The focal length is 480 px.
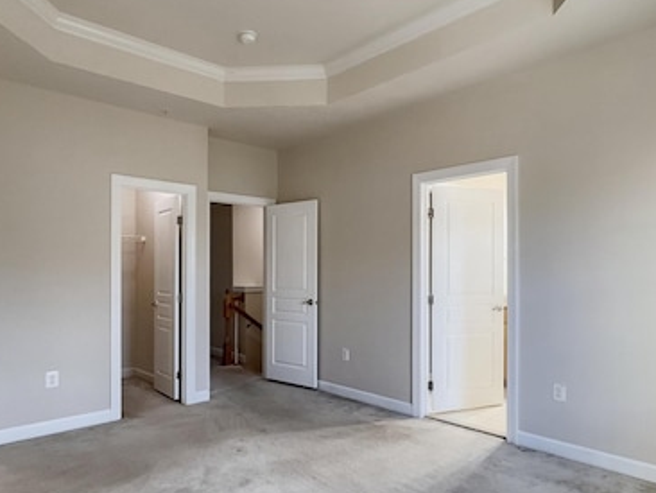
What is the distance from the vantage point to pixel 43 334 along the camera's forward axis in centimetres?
382

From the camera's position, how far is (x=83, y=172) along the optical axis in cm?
412

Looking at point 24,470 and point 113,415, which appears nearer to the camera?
point 24,470

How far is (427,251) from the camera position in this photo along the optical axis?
14.2 feet

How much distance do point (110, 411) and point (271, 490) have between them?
6.71 feet

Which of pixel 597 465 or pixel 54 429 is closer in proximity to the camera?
pixel 597 465

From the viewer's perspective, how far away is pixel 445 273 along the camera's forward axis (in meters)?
4.36

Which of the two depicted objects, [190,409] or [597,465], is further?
[190,409]

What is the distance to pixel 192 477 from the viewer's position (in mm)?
2927

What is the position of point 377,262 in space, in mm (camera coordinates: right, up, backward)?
(481, -183, -4707)

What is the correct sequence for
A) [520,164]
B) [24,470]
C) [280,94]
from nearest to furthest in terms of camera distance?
[24,470], [520,164], [280,94]

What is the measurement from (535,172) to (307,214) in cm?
253

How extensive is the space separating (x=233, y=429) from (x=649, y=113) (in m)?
3.68

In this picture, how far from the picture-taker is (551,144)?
349cm

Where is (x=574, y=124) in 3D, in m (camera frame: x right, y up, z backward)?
(1.68, 0.81, -3.37)

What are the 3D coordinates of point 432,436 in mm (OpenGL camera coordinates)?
(833, -1523, -3714)

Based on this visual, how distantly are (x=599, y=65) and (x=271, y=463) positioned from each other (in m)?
3.41

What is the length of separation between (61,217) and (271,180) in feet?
7.96

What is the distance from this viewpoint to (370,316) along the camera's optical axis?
4.74 m

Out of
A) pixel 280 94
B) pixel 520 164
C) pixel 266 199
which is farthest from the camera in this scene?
pixel 266 199

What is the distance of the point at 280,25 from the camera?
3553 mm

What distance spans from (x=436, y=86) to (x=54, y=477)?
12.6 feet

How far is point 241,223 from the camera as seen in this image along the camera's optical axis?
25.0ft
